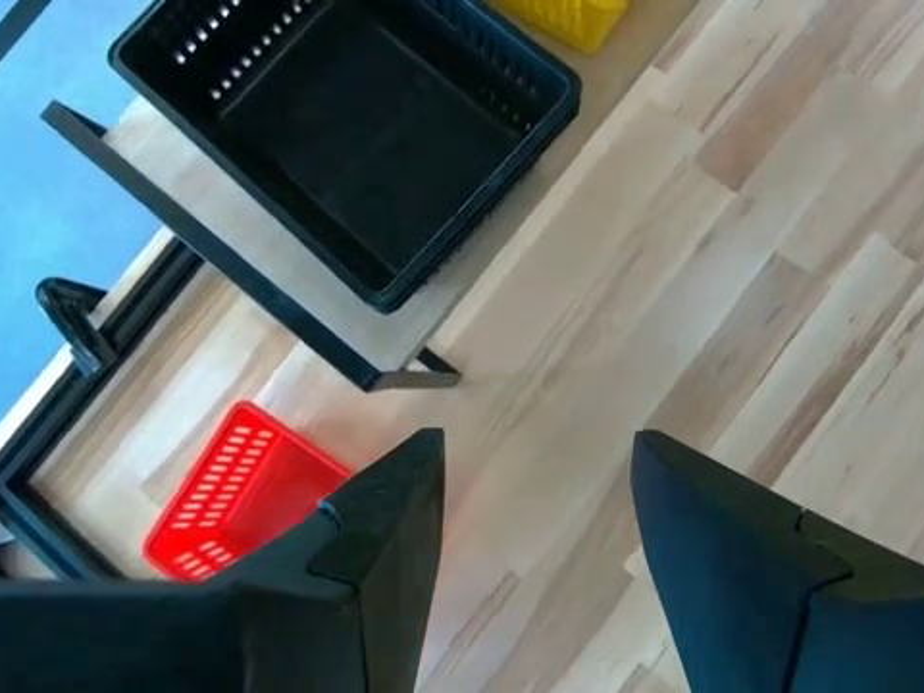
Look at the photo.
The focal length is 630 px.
Would a 50 centimeters advance of the TCP along its approach vector fall short of the black basket at [347, 135]?
=> Nope.
Where's the black basket at [347, 135] relative to the claw, left or right?
=> Left.
